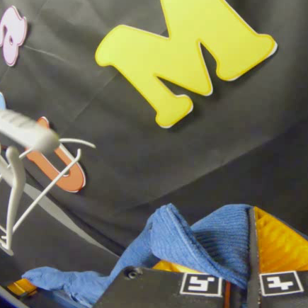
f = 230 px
How far does the camera sit from the spot at <248, 89>? Tell me briefly.
=> The depth at the spot at <248, 89> is 416 millimetres.
Estimate the camera's range to the spot at <266, 193>. Answer in a sentence.
=> As far as I can tell, the spot at <266, 193> is 587 millimetres from the camera.
Distance between the spot at <204, 248> and the spot at <272, 263> please
Answer in a sentence.
=> The straight-line distance between the spot at <204, 248> and the spot at <272, 263> is 32 millimetres.
Okay, the spot at <272, 263> versus the spot at <228, 197>: which one's closer to the camera? Answer in a sentence.
=> Looking at the spot at <272, 263> and the spot at <228, 197>, what sits nearer the lens is the spot at <272, 263>.
What is the depth value of the spot at <204, 248>? Tell me briefly.
=> The spot at <204, 248> sits 97 millimetres from the camera.
Which is nearer to us in this shot, the spot at <296, 97> or the spot at <303, 50>? Answer in a sentence.
=> Of the spot at <296, 97> and the spot at <303, 50>, the one in front from the camera's view is the spot at <303, 50>.
Can you estimate how far the spot at <296, 97> is from the spot at <266, 193>? Answer in a sentence.
=> The vector from the spot at <266, 193> to the spot at <296, 97> has a length of 337 millimetres.
